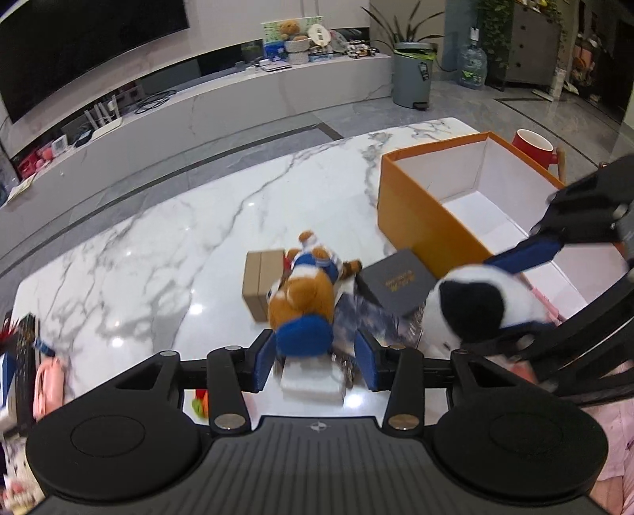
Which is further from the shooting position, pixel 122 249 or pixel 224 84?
pixel 224 84

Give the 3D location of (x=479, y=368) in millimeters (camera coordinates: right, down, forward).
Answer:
(52, 33, 80)

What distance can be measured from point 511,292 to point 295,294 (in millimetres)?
145

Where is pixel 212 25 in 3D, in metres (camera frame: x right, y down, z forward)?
(-0.582, -1.315, 1.153)

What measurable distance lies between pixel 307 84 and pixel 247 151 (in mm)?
551

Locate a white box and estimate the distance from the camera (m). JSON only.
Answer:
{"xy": [313, 382], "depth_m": 0.247}

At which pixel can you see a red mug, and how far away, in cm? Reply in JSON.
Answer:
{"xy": [533, 147], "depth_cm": 38.5}

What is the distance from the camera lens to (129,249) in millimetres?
417

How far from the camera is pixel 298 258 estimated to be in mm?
268

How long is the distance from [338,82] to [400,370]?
1.805m

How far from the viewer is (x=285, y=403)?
10.35 inches

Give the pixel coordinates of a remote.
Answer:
(24, 349)

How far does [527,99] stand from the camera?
1.866 m

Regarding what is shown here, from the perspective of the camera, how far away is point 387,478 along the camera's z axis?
0.138 feet

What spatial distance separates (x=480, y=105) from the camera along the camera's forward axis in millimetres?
1659

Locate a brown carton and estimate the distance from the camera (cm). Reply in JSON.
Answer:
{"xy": [260, 283], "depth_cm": 28.7}

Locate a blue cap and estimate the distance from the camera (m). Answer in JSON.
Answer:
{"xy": [304, 337], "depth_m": 0.211}

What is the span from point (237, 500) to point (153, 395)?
3.9 cm

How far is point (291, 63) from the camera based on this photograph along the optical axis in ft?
4.658

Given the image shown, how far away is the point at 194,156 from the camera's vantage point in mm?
1383

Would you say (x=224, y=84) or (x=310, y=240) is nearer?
(x=310, y=240)

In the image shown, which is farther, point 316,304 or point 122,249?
point 122,249
